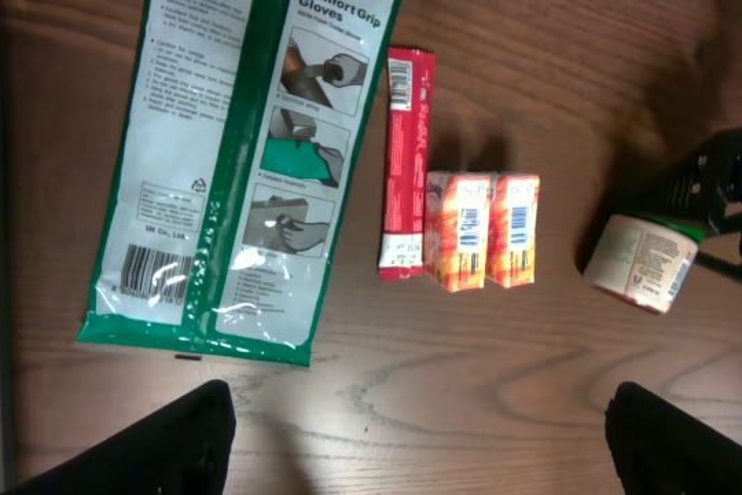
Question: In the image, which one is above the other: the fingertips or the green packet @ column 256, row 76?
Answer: The green packet @ column 256, row 76

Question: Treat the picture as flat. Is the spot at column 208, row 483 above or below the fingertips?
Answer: Below

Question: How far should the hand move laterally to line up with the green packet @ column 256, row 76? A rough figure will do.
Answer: Left: 4 inches

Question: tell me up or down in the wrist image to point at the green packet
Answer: Up

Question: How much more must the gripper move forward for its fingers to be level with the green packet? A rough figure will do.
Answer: 8 inches

